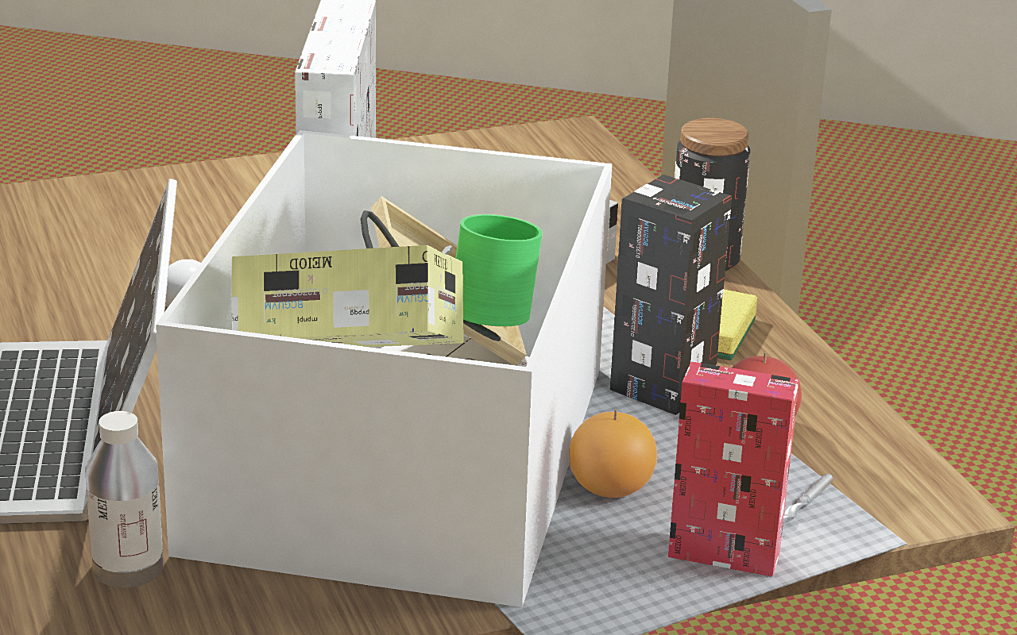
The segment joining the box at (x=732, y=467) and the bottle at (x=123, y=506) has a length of 49 cm.
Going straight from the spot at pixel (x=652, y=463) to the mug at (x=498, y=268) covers 23 cm.
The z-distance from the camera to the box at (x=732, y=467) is 169 cm.
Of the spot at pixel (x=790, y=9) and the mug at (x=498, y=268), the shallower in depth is the mug at (x=498, y=268).
